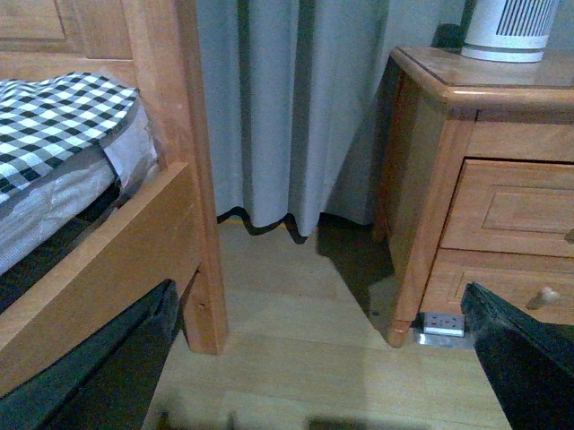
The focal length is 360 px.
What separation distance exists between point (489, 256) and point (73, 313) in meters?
0.54

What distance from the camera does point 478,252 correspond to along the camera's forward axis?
535mm

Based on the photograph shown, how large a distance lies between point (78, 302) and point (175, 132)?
233 millimetres

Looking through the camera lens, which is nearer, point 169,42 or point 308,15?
point 169,42

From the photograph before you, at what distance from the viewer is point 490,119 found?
0.43m

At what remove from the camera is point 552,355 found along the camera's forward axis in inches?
2.82

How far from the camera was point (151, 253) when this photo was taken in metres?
0.37

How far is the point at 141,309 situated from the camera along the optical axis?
85mm

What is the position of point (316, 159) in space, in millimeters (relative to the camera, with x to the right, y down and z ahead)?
(70, -143, 850)

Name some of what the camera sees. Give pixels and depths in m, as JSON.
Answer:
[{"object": "checked mattress cover", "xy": [54, 117], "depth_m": 0.318}]

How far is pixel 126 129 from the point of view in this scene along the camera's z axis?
1.229ft

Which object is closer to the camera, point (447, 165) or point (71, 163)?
point (71, 163)

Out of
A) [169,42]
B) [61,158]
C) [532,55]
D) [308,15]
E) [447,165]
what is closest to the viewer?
[61,158]

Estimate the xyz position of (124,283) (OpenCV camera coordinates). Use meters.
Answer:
(-0.146, 0.057, 0.321)

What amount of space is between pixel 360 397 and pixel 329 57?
2.121 feet

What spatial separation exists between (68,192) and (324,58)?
58.5 centimetres

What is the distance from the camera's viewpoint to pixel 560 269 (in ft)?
1.75

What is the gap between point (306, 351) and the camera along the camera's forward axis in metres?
0.68
